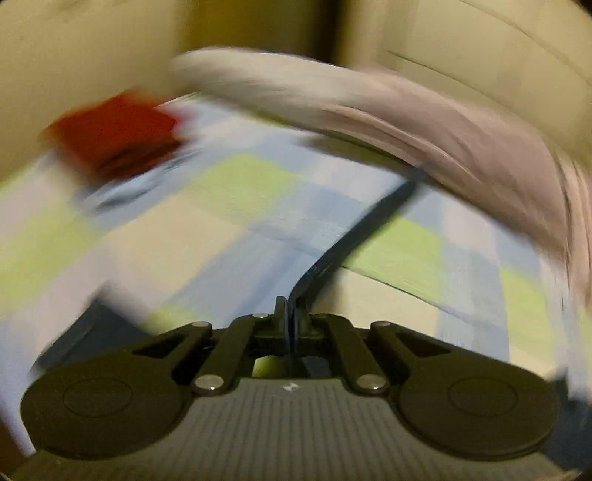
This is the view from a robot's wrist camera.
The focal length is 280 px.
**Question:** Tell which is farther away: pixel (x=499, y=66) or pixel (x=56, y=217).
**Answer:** Pixel (x=499, y=66)

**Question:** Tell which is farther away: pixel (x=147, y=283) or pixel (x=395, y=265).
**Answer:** Pixel (x=395, y=265)

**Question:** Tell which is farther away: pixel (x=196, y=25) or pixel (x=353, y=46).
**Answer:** Pixel (x=353, y=46)

